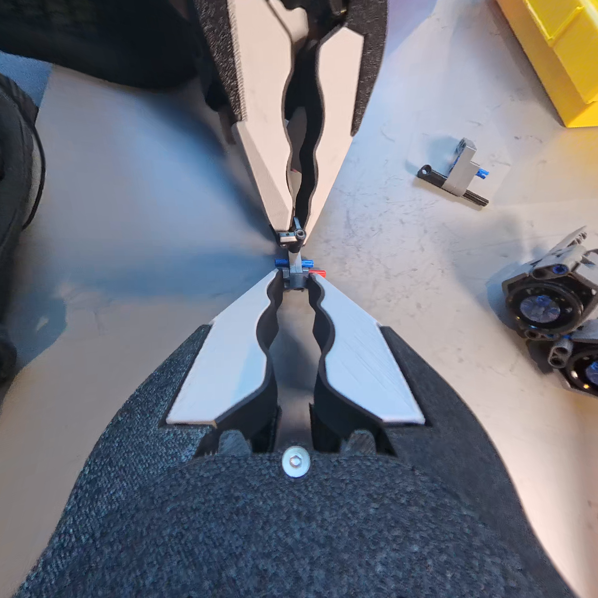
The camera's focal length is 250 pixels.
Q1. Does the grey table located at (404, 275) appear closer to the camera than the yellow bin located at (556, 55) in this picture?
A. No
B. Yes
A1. B. Yes

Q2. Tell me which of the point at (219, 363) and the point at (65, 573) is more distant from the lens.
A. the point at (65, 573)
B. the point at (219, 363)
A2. B. the point at (219, 363)

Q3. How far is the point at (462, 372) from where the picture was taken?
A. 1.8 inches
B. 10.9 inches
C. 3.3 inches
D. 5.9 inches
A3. D. 5.9 inches

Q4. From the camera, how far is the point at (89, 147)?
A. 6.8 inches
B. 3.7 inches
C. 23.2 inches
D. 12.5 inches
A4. A. 6.8 inches

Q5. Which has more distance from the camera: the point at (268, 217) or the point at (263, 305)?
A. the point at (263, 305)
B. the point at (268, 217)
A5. B. the point at (268, 217)

